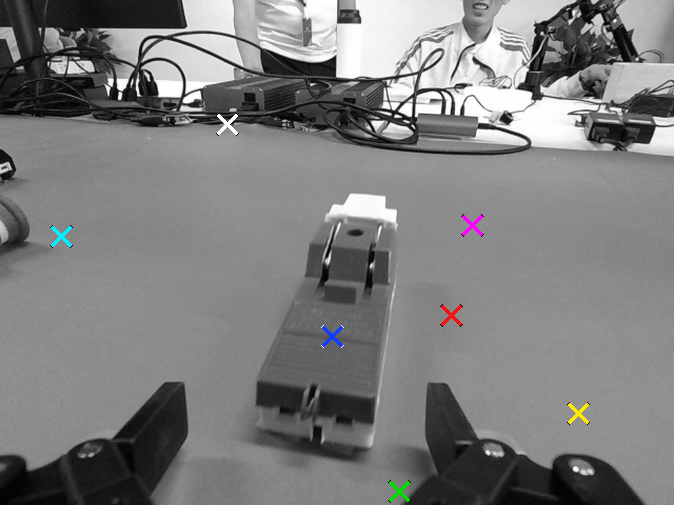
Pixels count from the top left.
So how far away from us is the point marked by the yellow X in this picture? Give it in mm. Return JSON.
{"value_mm": 166}
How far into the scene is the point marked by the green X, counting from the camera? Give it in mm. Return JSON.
{"value_mm": 137}
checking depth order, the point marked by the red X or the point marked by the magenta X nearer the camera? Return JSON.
{"value": "point marked by the red X"}
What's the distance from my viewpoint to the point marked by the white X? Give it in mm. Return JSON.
{"value_mm": 679}
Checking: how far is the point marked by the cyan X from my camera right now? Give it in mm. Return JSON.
{"value_mm": 307}
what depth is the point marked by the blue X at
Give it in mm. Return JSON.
{"value_mm": 163}
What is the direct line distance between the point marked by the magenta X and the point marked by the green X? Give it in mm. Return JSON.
{"value_mm": 239}
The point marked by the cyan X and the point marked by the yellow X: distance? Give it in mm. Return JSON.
{"value_mm": 349}
